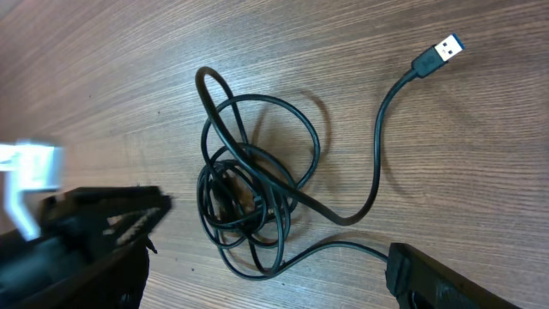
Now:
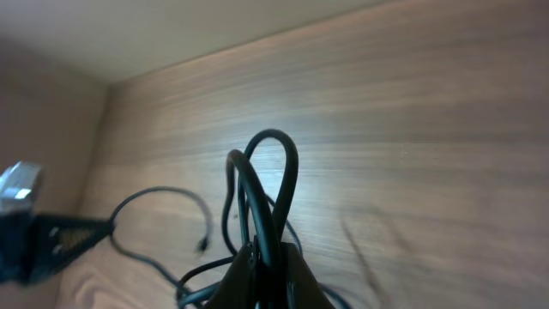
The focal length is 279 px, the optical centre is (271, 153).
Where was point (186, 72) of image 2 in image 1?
[31, 13]
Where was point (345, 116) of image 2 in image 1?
[213, 33]
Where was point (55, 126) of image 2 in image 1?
out of view
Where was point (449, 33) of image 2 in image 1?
out of view
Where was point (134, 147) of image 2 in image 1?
[19, 125]
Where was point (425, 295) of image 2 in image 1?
[333, 239]
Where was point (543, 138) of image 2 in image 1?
[448, 11]
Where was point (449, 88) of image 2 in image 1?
out of view
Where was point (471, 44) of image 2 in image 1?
out of view
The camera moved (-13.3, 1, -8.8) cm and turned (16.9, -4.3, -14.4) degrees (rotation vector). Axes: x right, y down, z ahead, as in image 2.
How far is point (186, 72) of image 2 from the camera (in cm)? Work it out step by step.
Match in image 1: (31, 13)
Lens distortion: small
Without the rotation = (31, 13) rotated by (-16.9, 4.3, 14.4) degrees = (115, 66)
Disparity in x = 115 − 186 = -71 px
Pixels from centre = 115 − 271 = -156 px
Depth = (focal length × move right − pixels from centre × move ahead) ÷ disparity = (279 × (-13.3) − (-156) × (-8.8)) ÷ (-71) = (-3710.7 − 1372.8) ÷ (-71) = -5083.5 ÷ (-71) = 71.6 cm
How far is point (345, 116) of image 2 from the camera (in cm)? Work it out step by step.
Match in image 1: (213, 33)
Lens distortion: small
Without the rotation = (213, 33) rotated by (-16.9, 4.3, 14.4) degrees = (257, 115)
Disparity in x = 257 − 345 = -88 px
Pixels from centre = 257 − 271 = -14 px
Depth = (focal length × move right − pixels from centre × move ahead) ÷ disparity = (279 × (-13.3) − (-14) × (-8.8)) ÷ (-88) = (-3710.7 − 123.2) ÷ (-88) = -3833.9 ÷ (-88) = 43.6 cm
